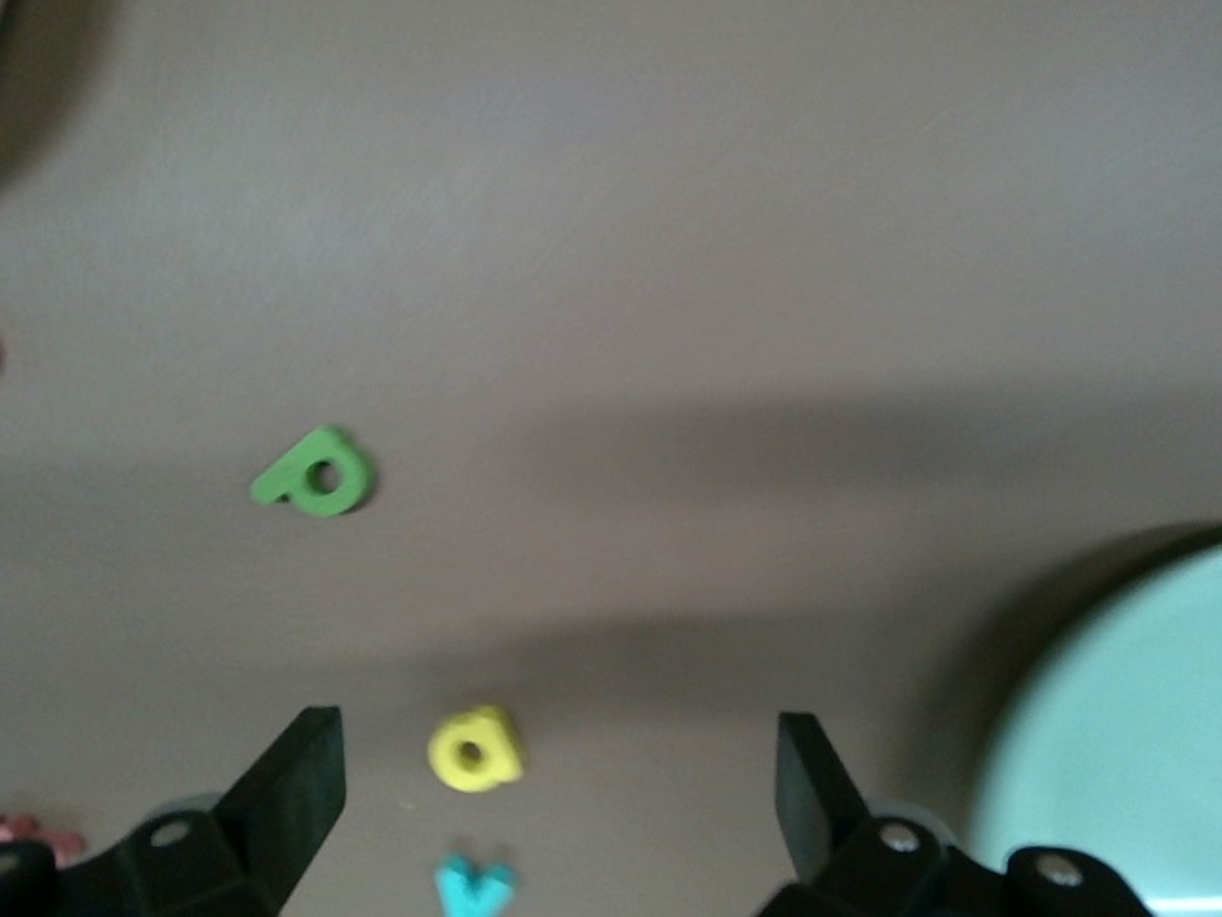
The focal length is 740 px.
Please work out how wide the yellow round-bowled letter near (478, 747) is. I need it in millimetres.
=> 30 millimetres
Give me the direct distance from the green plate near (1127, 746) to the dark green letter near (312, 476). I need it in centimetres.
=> 27.0 centimetres
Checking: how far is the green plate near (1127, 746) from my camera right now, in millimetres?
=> 234 millimetres
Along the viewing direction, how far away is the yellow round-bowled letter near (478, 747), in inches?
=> 9.7 inches
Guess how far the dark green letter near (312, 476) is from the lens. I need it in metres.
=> 0.225 metres
